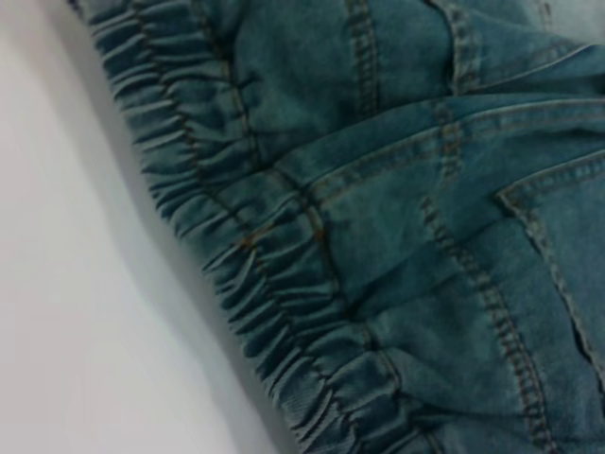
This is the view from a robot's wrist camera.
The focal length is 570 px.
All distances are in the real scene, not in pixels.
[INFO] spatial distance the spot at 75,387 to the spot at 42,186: 0.07 meters
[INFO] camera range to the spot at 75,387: 0.19 meters
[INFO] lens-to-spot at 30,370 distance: 0.18 meters
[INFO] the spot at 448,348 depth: 0.22 meters
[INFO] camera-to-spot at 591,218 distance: 0.28 meters
